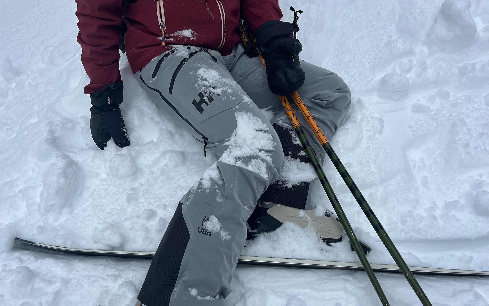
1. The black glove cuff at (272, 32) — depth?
~98.6 centimetres
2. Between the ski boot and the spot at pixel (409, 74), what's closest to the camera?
the ski boot
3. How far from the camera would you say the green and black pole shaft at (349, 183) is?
~83.7 centimetres
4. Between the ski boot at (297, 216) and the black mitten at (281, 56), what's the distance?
~47.9 centimetres
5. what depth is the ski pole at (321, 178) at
~86.6 centimetres
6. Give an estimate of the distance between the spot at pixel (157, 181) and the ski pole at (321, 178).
~48.0 centimetres
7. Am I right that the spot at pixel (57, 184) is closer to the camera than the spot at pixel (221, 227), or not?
nope
